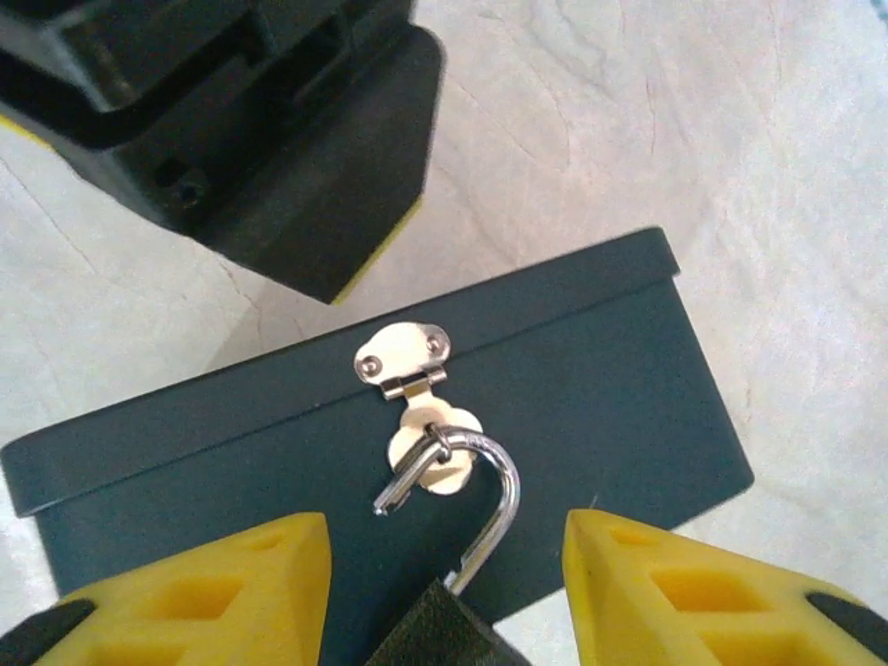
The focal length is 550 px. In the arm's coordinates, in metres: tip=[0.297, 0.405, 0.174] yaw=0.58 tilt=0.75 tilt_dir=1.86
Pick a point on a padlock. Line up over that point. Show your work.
Padlock: at (430, 636)
Where the gripper would land: (408, 524)
Error right in the image ≈ 0.003 m
Error up in the image ≈ -0.021 m
Image right, in the arm's axes = (cos(yaw), sin(yaw)) = (cos(0.58), sin(0.58)) = (0.836, 0.548)
Image up, in the arm's axes = (-sin(yaw), cos(yaw)) = (-0.548, 0.836)
Move = error right · image right + error up · image up = 0.003 · (0.836, 0.548) + (-0.021) · (-0.548, 0.836) = (0.014, -0.016) m
New position = tip + move = (0.297, 0.405) + (0.014, -0.016) = (0.311, 0.389) m
Distance to move = √(0.014² + (-0.016)²) = 0.021 m
Lined up already (within 0.02 m)? 0.021 ≥ 0.02, so no
